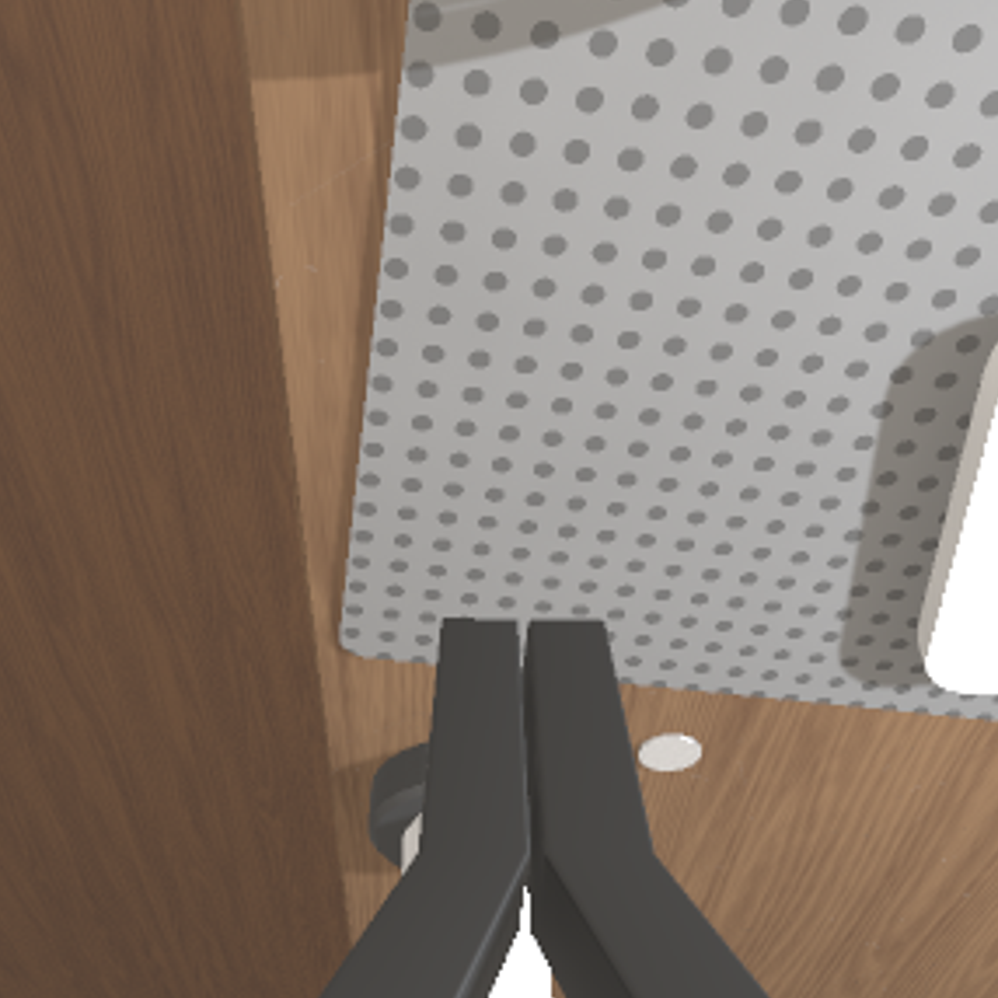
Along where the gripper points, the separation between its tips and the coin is 17.9 cm.
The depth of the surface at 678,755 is 46.3 cm.
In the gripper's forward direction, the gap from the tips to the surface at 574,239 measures 17.4 cm.
